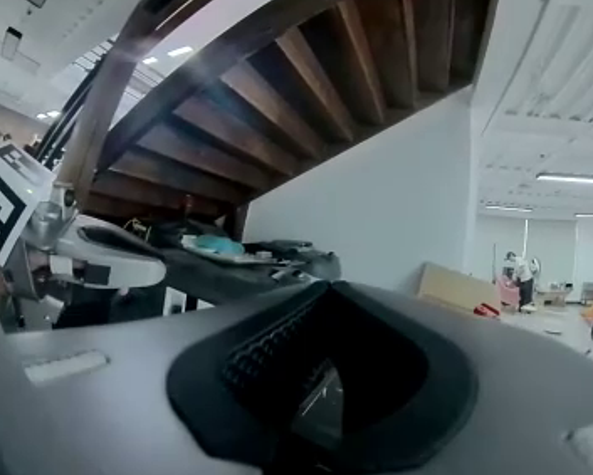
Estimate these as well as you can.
camera range to the surface at (498, 86): 113.3 centimetres
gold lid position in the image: not visible
the staircase seen at (340, 56) observed depth: 96.4 centimetres
